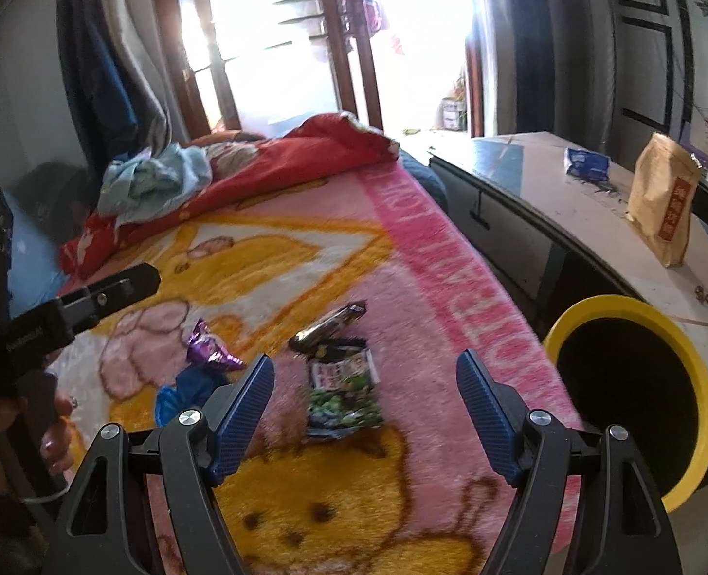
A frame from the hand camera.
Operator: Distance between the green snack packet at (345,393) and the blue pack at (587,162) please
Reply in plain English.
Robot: A string stretched from the green snack packet at (345,393) to the blue pack at (587,162) would measure 38.8in.
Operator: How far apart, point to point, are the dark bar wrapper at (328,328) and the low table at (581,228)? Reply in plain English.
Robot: distance from the dark bar wrapper at (328,328) to the low table at (581,228) is roughly 24.2in
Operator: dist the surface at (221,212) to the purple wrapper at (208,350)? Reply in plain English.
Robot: The estimated distance from the purple wrapper at (208,350) to the surface at (221,212) is 13.6in.
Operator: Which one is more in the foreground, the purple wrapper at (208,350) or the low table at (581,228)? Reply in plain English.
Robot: Between the purple wrapper at (208,350) and the low table at (581,228), the lens is nearest to the purple wrapper.
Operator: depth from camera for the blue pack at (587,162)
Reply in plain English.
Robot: The camera depth at the blue pack at (587,162) is 26.2in.
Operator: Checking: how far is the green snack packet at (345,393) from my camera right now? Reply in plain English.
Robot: The camera is separated from the green snack packet at (345,393) by 7.7in.
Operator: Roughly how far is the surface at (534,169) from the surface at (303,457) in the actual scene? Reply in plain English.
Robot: The vector from the surface at (534,169) to the surface at (303,457) has a length of 37.7in.
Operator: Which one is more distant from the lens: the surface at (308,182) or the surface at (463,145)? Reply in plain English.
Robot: Comparing how far the surface at (308,182) and the surface at (463,145) are from the camera, the farther is the surface at (463,145).
